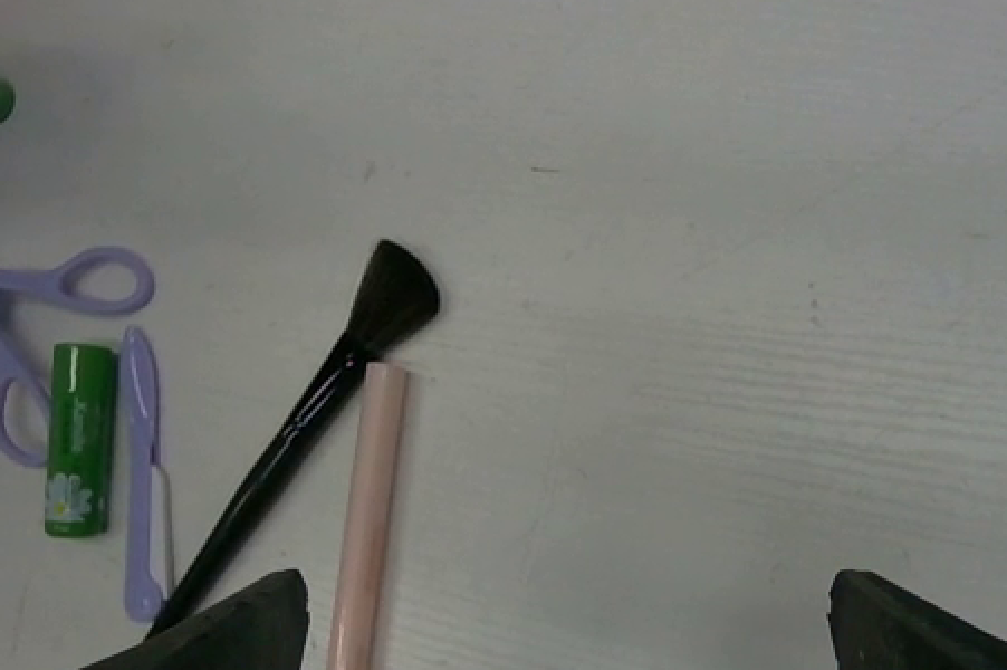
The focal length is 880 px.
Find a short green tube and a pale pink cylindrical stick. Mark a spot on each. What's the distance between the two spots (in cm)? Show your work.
Short green tube: pixel (79, 438), depth ≈ 30.2 cm
Pale pink cylindrical stick: pixel (358, 584), depth ≈ 27.7 cm
Difference across the image ≈ 11.3 cm
Depth difference = 30.2 - 27.7 = 2.5 cm
Total distance = √(difference across the image² + depth difference²) = √(11.3² + 2.5²) = 11.6 cm
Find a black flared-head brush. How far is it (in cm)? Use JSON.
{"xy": [307, 423], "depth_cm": 28.8}
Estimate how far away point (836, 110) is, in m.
0.26
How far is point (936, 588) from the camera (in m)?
0.24
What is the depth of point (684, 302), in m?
0.27
